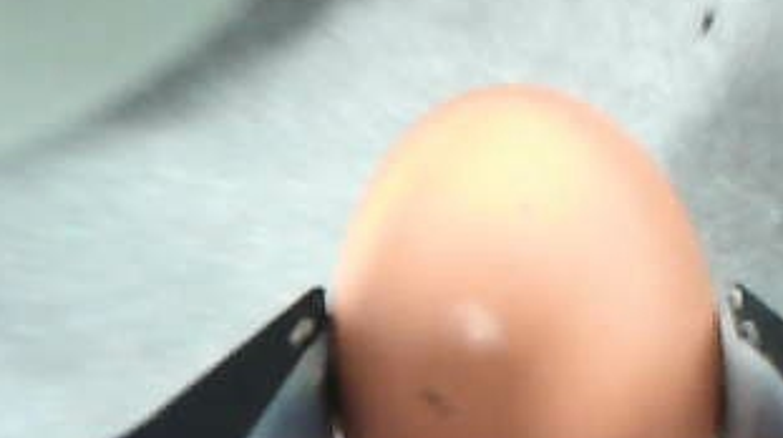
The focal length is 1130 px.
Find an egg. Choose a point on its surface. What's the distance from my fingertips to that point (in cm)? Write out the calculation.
Where the fingertips would meet: at (527, 318), depth ≈ 13.4 cm
Egg: at (527, 348), depth ≈ 10.5 cm
Ahead = object depth - fingertip depth = 10.5 - 13.4 = -2.9 cm
Right of the fingertips ≈ 0.0 cm
Down from the fingertips ≈ -0.3 cm
Straight-line distance = sqrt(ahead^2 + right^2 + down^2) = sqrt((-2.9)^2 + 0.0^2 + (-0.3)^2) = 2.9 cm
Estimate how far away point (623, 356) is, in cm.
10.8
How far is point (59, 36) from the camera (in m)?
0.181
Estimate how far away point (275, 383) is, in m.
0.104
